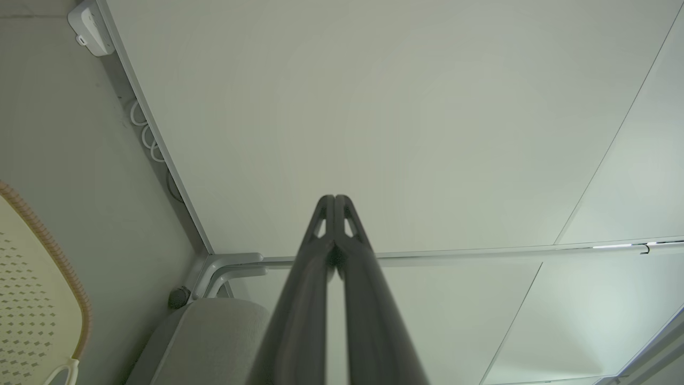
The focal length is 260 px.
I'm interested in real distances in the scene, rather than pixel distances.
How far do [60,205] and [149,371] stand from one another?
38.5 centimetres

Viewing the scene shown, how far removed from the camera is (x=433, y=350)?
1274 mm

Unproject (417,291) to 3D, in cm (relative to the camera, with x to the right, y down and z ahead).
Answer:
(29.9, 41.8, 101.3)

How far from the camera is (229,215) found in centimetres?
79.6

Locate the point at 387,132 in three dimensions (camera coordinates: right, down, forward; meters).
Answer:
(0.118, -0.128, 0.649)

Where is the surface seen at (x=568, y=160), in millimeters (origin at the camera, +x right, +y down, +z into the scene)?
(624, -65, 693)

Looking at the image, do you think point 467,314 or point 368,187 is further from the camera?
point 467,314

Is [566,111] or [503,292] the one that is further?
[503,292]

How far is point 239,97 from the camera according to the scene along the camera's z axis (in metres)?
0.597

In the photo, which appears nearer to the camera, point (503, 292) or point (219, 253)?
point (219, 253)

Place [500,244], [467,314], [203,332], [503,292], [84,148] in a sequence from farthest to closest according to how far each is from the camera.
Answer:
[467,314], [503,292], [500,244], [203,332], [84,148]

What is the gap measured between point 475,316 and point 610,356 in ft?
3.175

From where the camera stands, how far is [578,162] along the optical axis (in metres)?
0.697

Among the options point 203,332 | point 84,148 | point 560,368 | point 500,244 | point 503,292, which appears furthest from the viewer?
point 560,368

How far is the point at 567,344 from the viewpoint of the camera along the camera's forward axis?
3.965ft

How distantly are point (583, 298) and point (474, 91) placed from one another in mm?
1037

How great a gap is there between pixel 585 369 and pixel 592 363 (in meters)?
0.078

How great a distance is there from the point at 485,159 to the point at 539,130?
0.144m

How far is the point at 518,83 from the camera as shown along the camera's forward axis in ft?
1.916

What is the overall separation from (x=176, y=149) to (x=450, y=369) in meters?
1.678

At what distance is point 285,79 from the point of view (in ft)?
1.892

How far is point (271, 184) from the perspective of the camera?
73.3 centimetres

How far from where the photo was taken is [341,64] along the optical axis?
0.562 metres
